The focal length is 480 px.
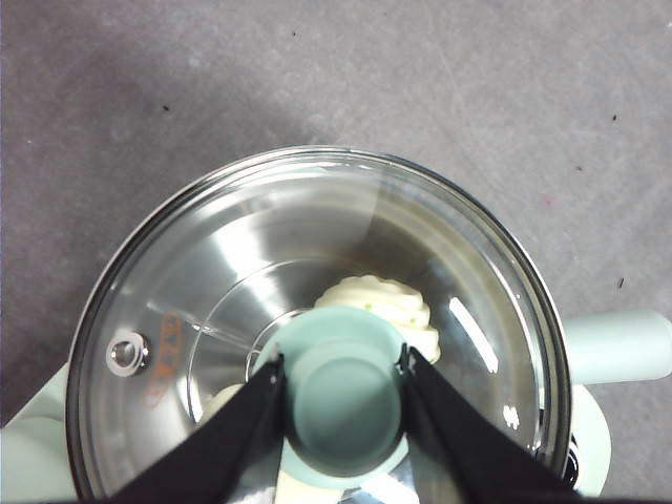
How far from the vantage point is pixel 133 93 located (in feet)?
1.043

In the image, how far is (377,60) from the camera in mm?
345

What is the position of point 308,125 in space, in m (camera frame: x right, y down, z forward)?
(-0.025, -0.088, 0.330)

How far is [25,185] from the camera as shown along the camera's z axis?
0.300 meters

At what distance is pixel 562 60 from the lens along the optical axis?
36.4cm

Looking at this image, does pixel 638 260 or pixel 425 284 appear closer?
pixel 425 284

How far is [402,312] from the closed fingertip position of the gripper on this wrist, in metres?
0.062

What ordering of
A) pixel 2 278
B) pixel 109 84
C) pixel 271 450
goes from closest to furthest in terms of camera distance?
pixel 271 450
pixel 2 278
pixel 109 84

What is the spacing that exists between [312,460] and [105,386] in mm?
78

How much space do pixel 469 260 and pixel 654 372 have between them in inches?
4.41

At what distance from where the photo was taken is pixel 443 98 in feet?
1.138

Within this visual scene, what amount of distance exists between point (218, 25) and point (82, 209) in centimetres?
15.5

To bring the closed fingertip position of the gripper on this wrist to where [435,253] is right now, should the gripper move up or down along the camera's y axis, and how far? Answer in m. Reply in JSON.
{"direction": "up", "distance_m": 0.029}

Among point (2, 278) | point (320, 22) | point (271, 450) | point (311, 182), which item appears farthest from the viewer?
point (320, 22)

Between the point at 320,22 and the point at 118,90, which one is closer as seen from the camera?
the point at 118,90

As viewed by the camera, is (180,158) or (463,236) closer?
(463,236)

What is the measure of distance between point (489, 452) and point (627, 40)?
1.346 feet

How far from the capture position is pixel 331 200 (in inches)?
6.77

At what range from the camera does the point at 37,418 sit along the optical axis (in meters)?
0.216

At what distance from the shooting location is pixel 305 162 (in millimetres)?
165

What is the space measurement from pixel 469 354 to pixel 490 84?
0.251 metres

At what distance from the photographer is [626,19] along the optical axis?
1.241ft

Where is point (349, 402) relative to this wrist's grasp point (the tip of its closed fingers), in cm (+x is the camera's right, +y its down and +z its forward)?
(0.0, 0.3, -1.9)

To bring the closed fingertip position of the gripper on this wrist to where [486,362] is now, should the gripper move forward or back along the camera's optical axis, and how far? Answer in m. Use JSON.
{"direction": "forward", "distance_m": 0.044}

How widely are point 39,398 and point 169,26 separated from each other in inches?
9.75

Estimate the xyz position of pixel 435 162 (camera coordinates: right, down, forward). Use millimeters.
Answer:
(65, -64, 338)

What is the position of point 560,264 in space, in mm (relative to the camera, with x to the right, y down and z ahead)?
(152, 8, 338)
